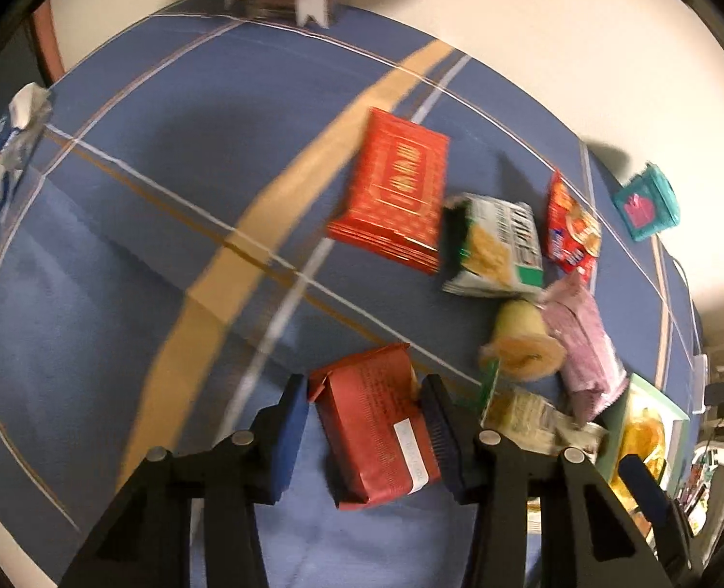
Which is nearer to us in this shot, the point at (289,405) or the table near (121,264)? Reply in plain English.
For the point at (289,405) versus the table near (121,264), closer to the camera is the point at (289,405).
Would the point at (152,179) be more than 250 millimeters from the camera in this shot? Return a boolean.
false
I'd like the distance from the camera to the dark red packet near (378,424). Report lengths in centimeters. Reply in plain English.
Along the camera's viewing axis, the dark red packet near (378,424) is 11.4 centimeters out.
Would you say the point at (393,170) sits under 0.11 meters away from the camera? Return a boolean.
false
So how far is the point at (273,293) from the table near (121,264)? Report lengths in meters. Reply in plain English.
The point at (273,293) and the table near (121,264) sit about 0.090 meters from each other.
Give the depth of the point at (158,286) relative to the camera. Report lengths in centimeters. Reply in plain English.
The point at (158,286) has a depth from the camera of 12.3 centimeters.
